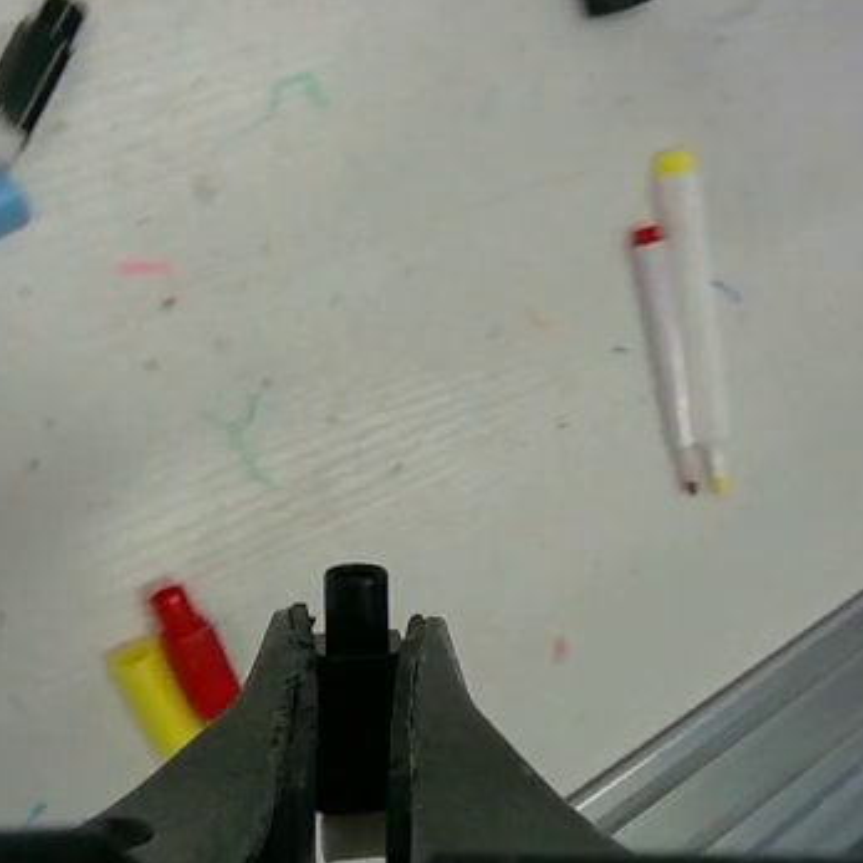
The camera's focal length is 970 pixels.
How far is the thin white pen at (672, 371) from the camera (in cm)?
31.7
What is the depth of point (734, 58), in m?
0.319
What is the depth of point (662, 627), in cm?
32.7
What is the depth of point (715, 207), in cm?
32.1
